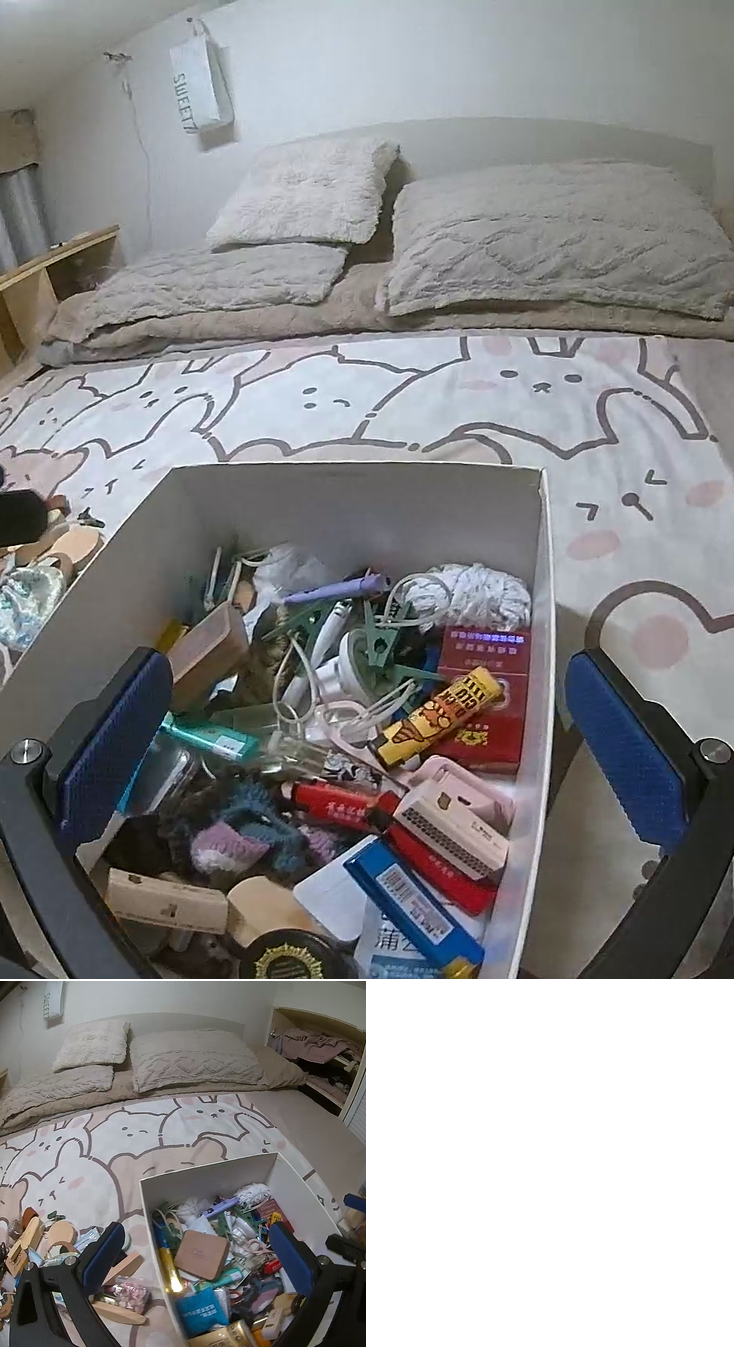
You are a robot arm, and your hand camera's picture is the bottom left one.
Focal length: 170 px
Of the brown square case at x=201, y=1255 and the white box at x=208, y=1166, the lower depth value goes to the brown square case.
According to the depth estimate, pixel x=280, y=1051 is 93.9 centimeters from the camera.
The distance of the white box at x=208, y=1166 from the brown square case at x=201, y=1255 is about 13.8 centimeters.
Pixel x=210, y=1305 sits 17.2 centimeters from the camera.
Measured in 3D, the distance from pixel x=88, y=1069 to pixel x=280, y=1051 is 126.4 centimeters.
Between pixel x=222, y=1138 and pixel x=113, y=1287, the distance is 47.0 centimeters.
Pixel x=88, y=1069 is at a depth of 65.4 centimeters.
